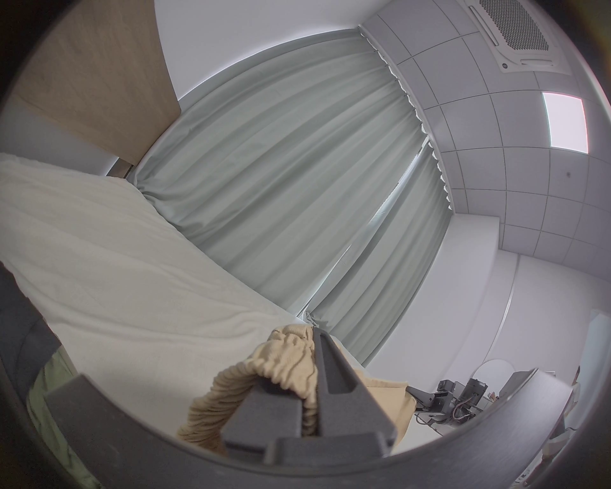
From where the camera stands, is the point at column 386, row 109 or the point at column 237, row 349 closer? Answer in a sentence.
The closer one is the point at column 237, row 349.
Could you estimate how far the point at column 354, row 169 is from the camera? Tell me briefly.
116 cm.
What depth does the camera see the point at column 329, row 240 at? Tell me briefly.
120 cm from the camera.
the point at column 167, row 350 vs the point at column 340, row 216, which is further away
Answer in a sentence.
That's the point at column 340, row 216.
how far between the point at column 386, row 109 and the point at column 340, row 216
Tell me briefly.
roughly 119 cm
